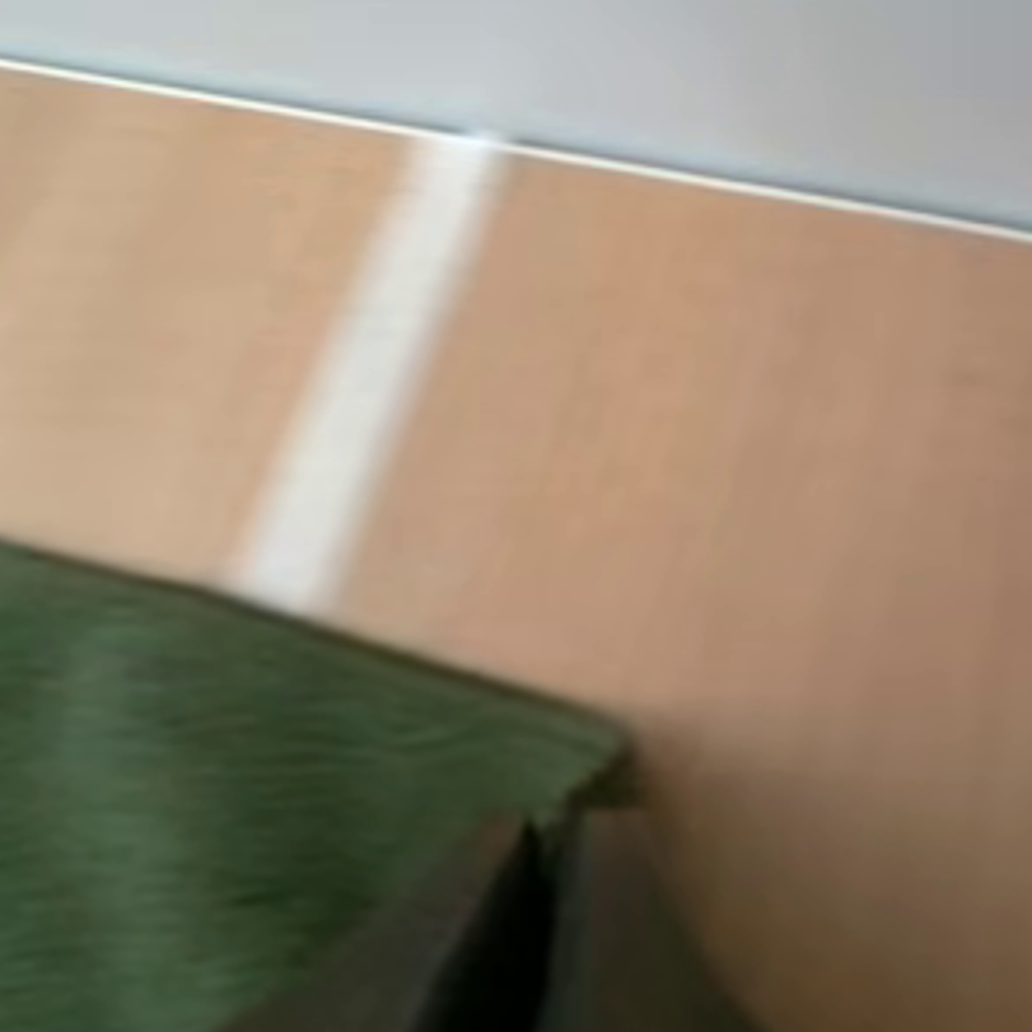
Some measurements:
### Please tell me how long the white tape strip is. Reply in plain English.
around 65 mm

